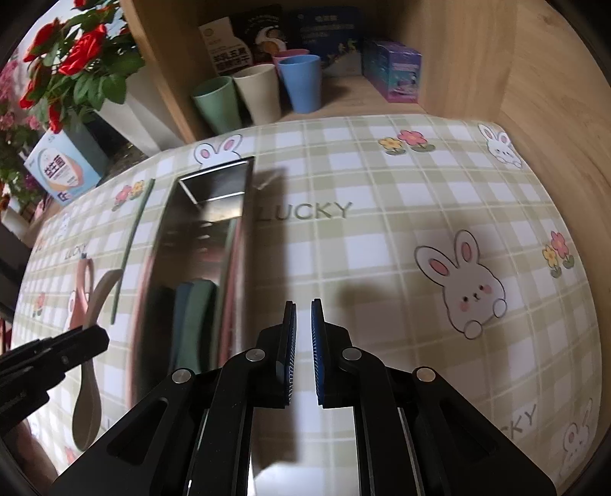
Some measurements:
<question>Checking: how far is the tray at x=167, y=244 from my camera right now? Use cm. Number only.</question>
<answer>19.9</answer>
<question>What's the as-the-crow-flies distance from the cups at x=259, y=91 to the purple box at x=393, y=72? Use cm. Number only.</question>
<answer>24.2</answer>
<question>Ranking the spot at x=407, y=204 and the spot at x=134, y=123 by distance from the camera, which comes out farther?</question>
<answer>spot at x=134, y=123</answer>
